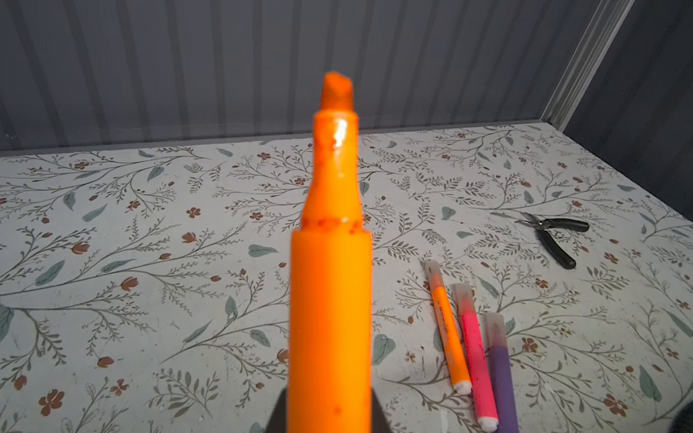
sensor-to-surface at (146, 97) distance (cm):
50.2
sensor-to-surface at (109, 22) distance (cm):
43.0
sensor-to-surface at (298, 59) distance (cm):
54.8
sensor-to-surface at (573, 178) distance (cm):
62.0
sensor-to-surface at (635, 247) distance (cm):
51.0
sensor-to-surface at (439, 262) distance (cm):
42.8
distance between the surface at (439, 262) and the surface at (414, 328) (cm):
9.7
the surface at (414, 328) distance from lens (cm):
35.8
